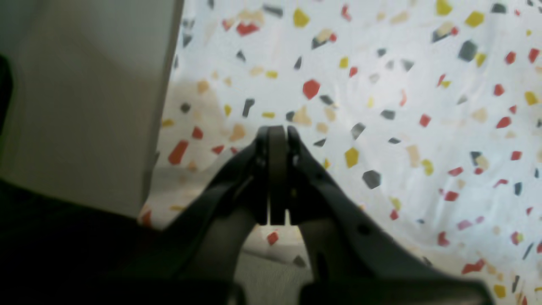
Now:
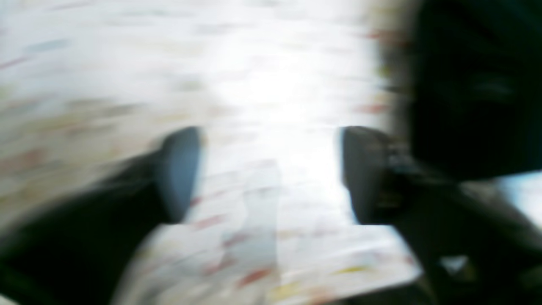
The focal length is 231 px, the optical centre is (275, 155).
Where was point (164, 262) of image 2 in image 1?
[390, 213]
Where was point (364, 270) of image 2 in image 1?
out of view
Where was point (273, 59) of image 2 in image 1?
out of view
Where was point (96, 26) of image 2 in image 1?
out of view
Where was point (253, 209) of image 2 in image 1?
[490, 197]
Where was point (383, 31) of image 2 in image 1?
out of view
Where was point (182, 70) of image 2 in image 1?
[478, 37]
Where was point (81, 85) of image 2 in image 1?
[383, 31]
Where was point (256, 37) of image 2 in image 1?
out of view
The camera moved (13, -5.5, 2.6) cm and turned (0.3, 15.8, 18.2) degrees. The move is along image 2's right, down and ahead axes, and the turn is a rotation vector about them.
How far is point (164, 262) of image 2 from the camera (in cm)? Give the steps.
In image 1: (390, 213)
Lens distortion: small
With the camera's turn undone = (390, 213) rotated by (-0.3, -15.8, -18.2) degrees = (330, 183)
Shift in x = 330 - 164 = 166 px
Pixels from centre = 330 - 275 = 55 px
Depth = (focal length · move right - pixels from centre · move ahead) / shift = (231 · 13 - 55 · 2.6) / 166 = (3003 - 143) / 166 = 2860 / 166 = 17.2 cm
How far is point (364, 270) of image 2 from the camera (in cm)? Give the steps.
In image 1: out of view, so can't triangulate
Depth ≈ 20.7 cm
